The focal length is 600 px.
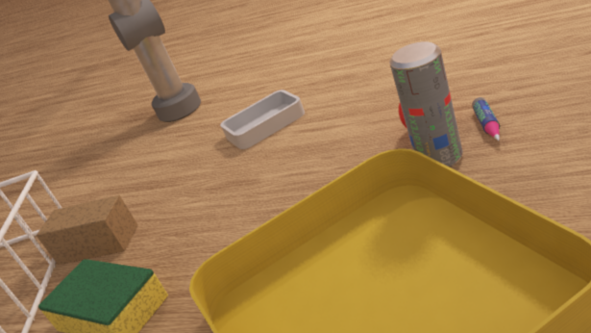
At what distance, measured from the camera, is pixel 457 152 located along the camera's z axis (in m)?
0.645

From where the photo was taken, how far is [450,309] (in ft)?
1.596

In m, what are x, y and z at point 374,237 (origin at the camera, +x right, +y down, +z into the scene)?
(0.079, 0.071, 0.594)

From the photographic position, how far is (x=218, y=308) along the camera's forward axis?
58.5 cm

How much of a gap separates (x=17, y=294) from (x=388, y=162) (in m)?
0.472

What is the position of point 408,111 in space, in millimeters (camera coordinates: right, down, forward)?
(119, -58, 621)

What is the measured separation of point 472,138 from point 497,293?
0.246 metres

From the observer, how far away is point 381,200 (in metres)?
0.639

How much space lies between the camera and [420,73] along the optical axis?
58.8 centimetres

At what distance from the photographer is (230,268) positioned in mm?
591

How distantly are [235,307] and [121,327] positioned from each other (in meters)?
0.111

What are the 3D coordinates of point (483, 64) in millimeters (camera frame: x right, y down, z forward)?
(261, -141, 819)

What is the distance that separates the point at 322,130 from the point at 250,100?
20.6cm

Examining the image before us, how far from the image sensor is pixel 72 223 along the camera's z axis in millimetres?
726

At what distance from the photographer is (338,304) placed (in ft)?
1.753

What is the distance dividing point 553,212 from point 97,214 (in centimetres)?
50.9

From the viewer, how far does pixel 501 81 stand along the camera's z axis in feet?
2.517
